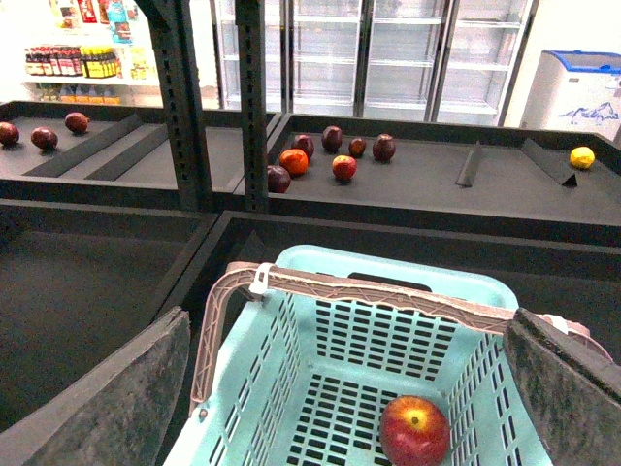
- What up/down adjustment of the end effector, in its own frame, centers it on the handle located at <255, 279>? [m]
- Down 0.102 m.
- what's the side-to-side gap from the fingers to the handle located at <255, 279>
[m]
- Left 0.049 m.
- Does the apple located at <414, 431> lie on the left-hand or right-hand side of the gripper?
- Right.
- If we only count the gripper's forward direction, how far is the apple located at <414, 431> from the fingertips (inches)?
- 7.6 in.
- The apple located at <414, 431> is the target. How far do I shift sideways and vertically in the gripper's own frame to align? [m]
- Right 0.111 m, down 0.340 m.
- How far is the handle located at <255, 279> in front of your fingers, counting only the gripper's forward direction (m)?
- 0.158 m.
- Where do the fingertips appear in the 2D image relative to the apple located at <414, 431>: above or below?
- Above.
